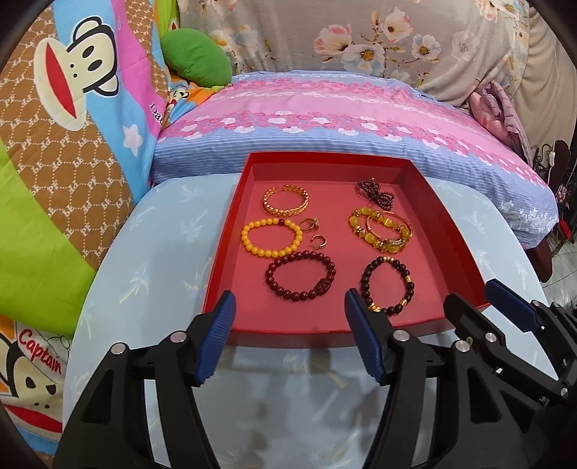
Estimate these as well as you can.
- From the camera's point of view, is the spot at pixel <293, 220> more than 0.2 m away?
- yes
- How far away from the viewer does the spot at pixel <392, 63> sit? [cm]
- 76.5 cm
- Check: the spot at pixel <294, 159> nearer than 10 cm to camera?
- no
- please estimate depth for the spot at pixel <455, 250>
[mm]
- 188 mm
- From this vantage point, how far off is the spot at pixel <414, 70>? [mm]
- 759 mm
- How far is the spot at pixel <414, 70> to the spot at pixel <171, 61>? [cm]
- 109.9 cm
